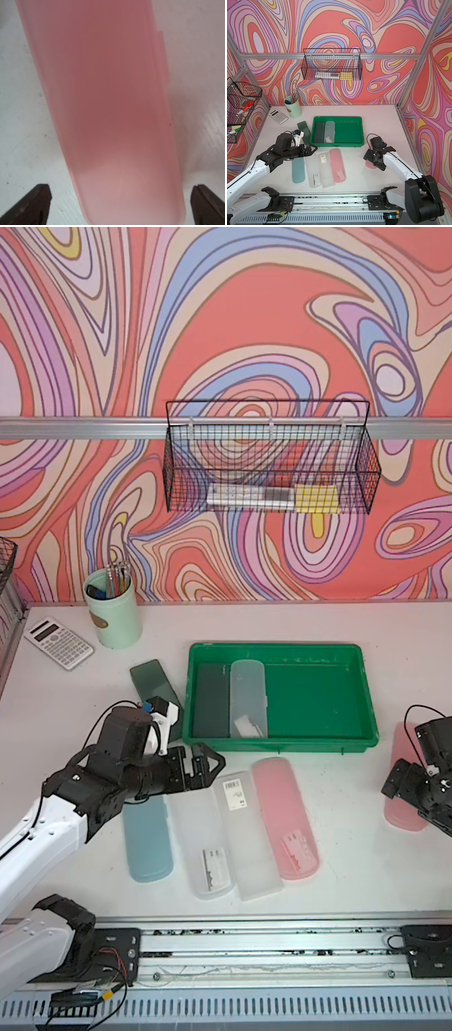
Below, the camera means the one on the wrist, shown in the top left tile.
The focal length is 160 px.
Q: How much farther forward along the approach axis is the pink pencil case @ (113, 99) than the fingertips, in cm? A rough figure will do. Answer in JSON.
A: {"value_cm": 4}
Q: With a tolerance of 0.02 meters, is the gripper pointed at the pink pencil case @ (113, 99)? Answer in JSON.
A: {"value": false}
